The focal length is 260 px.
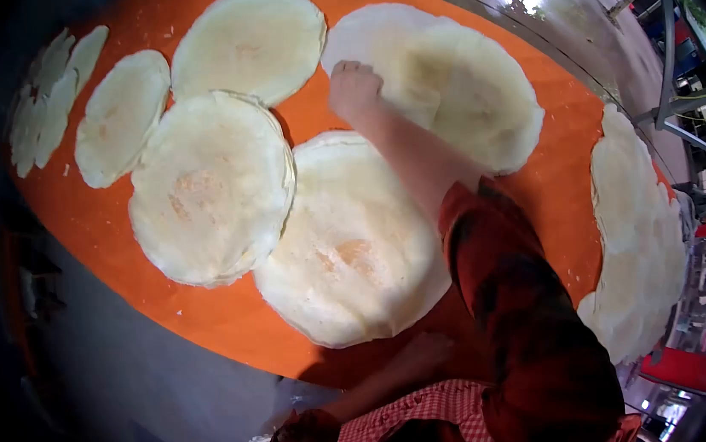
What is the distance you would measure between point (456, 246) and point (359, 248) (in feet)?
0.826

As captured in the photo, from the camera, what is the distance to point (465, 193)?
22.1cm

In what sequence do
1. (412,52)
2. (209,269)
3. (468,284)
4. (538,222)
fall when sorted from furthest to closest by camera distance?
(538,222) → (412,52) → (209,269) → (468,284)

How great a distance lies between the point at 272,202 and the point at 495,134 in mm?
478

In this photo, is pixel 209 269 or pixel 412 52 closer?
pixel 209 269

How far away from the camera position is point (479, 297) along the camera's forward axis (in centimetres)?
19.3

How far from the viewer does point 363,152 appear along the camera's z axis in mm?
471

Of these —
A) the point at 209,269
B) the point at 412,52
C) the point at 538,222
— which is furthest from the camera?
the point at 538,222

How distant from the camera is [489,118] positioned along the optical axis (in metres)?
0.496

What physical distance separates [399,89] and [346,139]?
0.487 ft

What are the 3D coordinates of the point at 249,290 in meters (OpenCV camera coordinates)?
(-0.185, 0.125, 0.433)

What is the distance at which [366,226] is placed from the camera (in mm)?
466

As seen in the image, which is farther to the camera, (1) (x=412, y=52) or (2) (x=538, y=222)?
(2) (x=538, y=222)

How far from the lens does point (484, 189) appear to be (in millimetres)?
215

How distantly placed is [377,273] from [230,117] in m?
0.406

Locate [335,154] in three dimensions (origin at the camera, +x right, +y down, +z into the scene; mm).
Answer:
(-31, -119, 460)

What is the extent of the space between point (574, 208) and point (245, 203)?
2.680ft

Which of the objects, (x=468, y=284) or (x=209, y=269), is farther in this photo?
(x=209, y=269)

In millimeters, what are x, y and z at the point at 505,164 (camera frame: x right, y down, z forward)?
(326, -119, 483)

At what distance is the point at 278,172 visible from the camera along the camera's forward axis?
432 mm

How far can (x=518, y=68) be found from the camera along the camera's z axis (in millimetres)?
507

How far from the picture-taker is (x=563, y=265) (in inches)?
20.92

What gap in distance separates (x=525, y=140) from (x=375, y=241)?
426 millimetres
